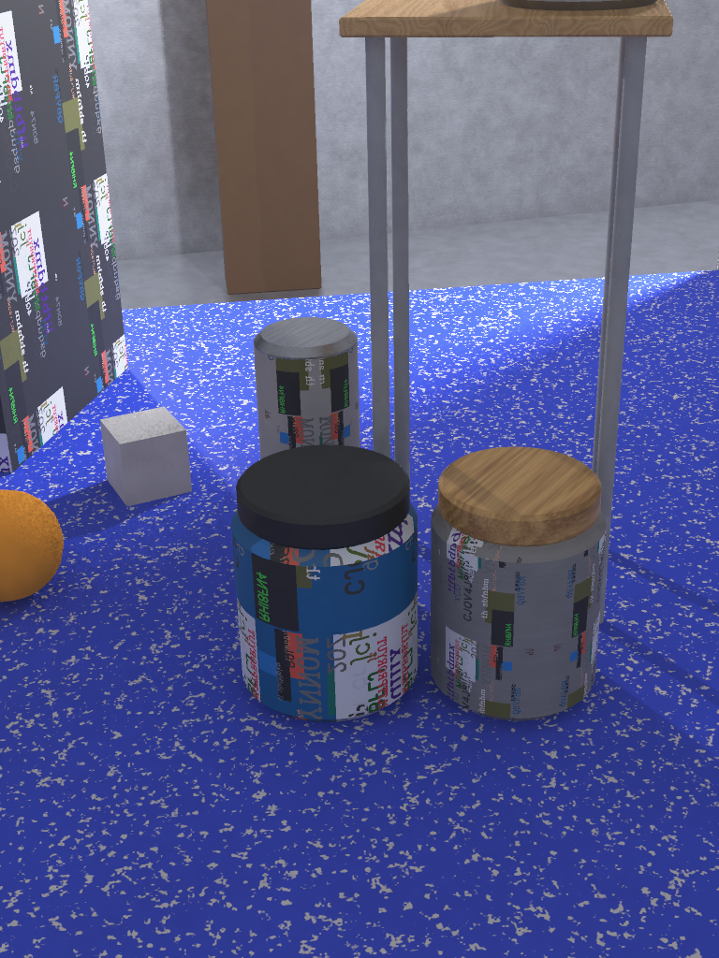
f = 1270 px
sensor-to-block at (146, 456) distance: 760 mm
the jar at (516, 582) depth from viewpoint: 533 mm
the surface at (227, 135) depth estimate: 3289 mm
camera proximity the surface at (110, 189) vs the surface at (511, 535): the surface at (511, 535)
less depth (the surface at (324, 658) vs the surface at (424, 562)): the surface at (324, 658)
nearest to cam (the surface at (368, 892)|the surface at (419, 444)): the surface at (368, 892)
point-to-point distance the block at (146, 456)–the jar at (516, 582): 304 mm
